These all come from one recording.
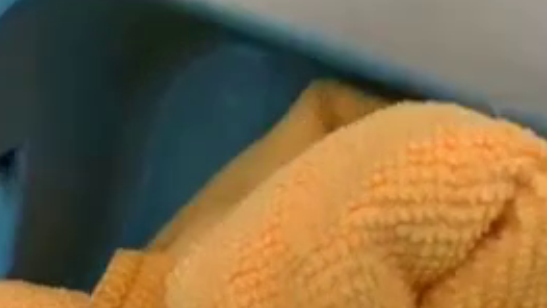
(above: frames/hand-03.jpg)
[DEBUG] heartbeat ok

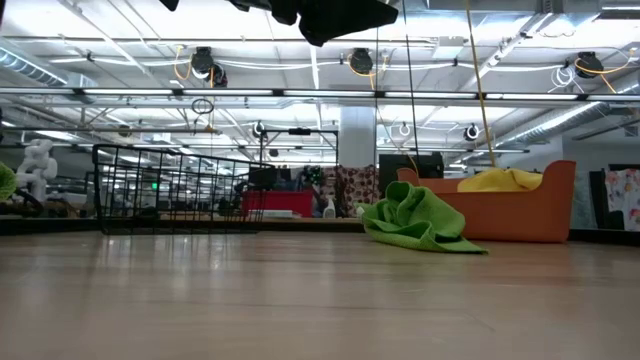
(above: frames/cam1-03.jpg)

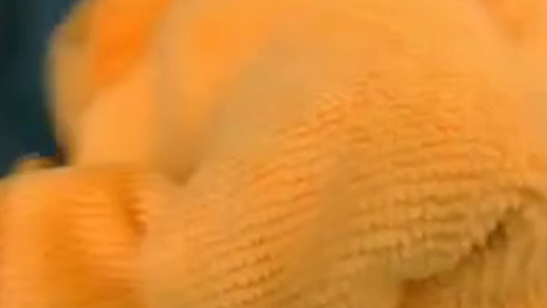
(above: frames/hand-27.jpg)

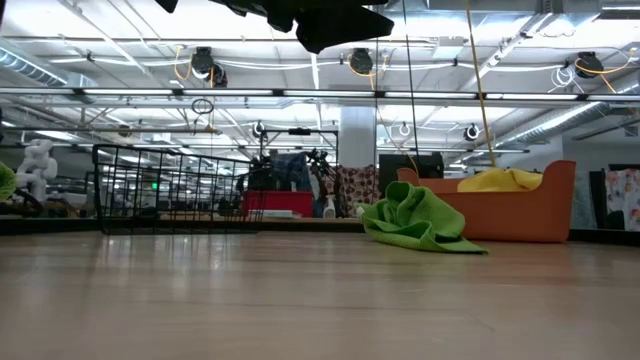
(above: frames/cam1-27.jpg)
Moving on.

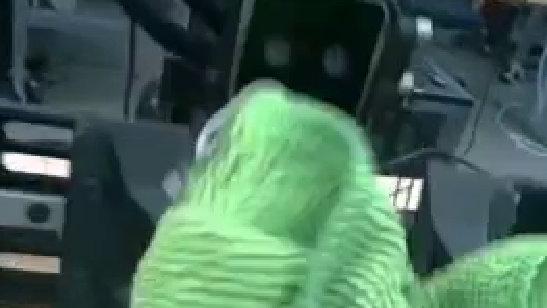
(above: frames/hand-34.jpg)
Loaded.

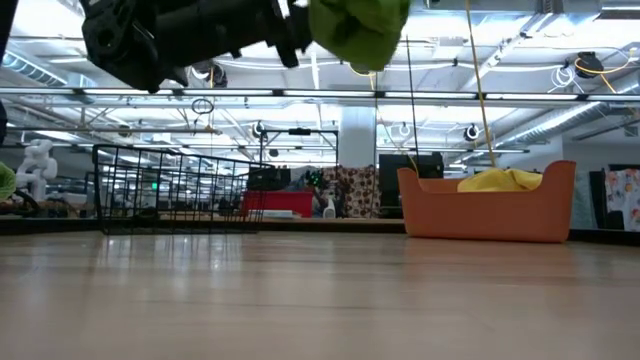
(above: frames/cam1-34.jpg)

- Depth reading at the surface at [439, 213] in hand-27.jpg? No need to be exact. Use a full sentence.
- The image puts the surface at [439, 213] in hand-27.jpg at a depth of 3 inches.
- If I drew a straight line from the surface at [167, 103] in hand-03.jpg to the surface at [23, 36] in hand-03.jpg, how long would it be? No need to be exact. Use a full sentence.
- The surface at [23, 36] in hand-03.jpg lies at a distance from the surface at [167, 103] in hand-03.jpg of about 3 inches.
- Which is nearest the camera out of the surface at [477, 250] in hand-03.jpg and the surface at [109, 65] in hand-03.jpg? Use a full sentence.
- Comparing the surface at [477, 250] in hand-03.jpg with the surface at [109, 65] in hand-03.jpg, the nearer to the camera is the surface at [477, 250] in hand-03.jpg.
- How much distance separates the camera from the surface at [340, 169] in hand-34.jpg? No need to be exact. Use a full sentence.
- The camera sees the surface at [340, 169] in hand-34.jpg at a depth of 5 inches.
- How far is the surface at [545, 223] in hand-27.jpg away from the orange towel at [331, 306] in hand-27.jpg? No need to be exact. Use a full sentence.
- The distance from the surface at [545, 223] in hand-27.jpg to the orange towel at [331, 306] in hand-27.jpg is 1 inch.
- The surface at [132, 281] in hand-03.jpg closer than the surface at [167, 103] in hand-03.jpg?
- Yes
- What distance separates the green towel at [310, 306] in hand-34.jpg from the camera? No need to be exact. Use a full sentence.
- In camera coordinates, the green towel at [310, 306] in hand-34.jpg has a depth of 4 inches.
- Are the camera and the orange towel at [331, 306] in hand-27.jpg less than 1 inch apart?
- No
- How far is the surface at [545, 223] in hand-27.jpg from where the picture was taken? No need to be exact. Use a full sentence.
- Seen from the camera, the surface at [545, 223] in hand-27.jpg lies at a depth of 3 inches.
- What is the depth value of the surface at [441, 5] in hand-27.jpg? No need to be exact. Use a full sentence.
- The camera is separated from the surface at [441, 5] in hand-27.jpg by 4 inches.
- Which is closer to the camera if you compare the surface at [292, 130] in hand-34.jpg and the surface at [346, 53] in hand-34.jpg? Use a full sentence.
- For the surface at [292, 130] in hand-34.jpg versus the surface at [346, 53] in hand-34.jpg, closer to the camera is the surface at [292, 130] in hand-34.jpg.
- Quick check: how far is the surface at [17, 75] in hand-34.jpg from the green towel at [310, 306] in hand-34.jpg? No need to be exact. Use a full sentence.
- The surface at [17, 75] in hand-34.jpg and the green towel at [310, 306] in hand-34.jpg sit about 99 inches from each other.
